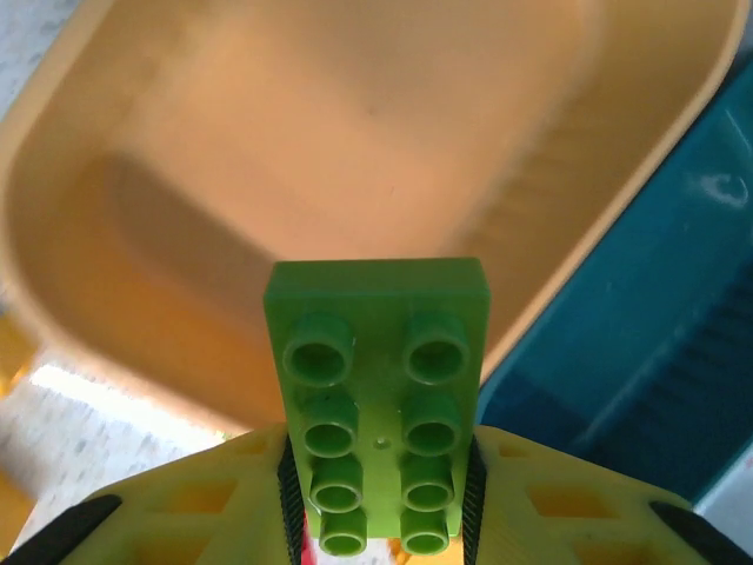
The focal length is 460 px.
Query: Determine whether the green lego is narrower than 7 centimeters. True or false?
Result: true
